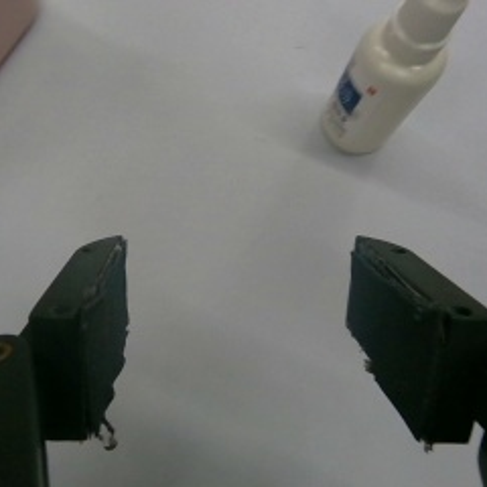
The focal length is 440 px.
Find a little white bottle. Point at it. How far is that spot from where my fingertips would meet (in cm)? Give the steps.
Where the fingertips would meet: pixel (235, 268), depth ≈ 11.2 cm
Little white bottle: pixel (382, 86), depth ≈ 15.3 cm
Forward = object depth - fingertip depth = 15.3 - 11.2 = 4.1 cm
Right of the fingertips ≈ 5.5 cm
Down from the fingertips ≈ -6.1 cm
Straight-line distance = sqrt(forward^2 + right^2 + down^2) = sqrt(4.1^2 + 5.5^2 + (-6.1)^2) = 9.2 cm
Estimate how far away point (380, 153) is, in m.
0.197
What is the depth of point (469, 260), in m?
0.185
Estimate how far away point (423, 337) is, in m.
0.070
